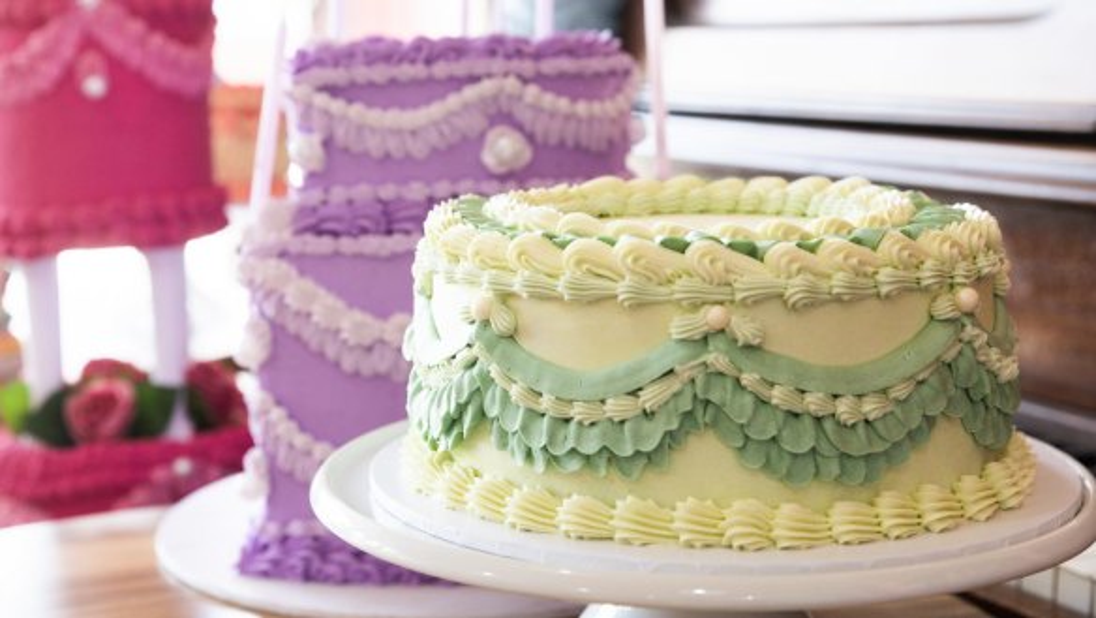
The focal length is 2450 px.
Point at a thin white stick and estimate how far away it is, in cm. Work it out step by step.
Location: (269, 126)
Edge pixels: (254, 215), (282, 14)
Size in the image = sqrt((282 - 254)^2 + (215 - 14)^2) = 203 px
True size: about 9.7 cm
Depth = focal length * true size / size in the image = 2450 * 9.7 / 203 = 117.1 cm
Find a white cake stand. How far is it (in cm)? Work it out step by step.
Location: (216, 577)
Edge pixels: (156, 536), (573, 615)
Size in the image = sqrt((573 - 156)^2 + (615 - 536)^2) = 424 px
True size: about 19.9 cm
Depth = focal length * true size / size in the image = 2450 * 19.9 / 424 = 115.0 cm
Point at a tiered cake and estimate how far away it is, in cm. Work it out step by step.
Location: (717, 363)
Edge pixels: (408, 346), (1016, 374)
Size in the image = sqrt((1016 - 408)^2 + (374 - 346)^2) = 609 px
True size: about 22.3 cm
Depth = focal length * true size / size in the image = 2450 * 22.3 / 609 = 89.7 cm
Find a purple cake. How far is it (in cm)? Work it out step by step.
Location: (372, 237)
Edge pixels: (241, 568), (500, 38)
Size in the image = sqrt((500 - 241)^2 + (568 - 38)^2) = 590 px
True size: about 27.4 cm
Depth = focal length * true size / size in the image = 2450 * 27.4 / 590 = 113.8 cm
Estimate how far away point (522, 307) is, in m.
0.913
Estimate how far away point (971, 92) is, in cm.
117.4
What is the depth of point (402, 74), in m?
1.115
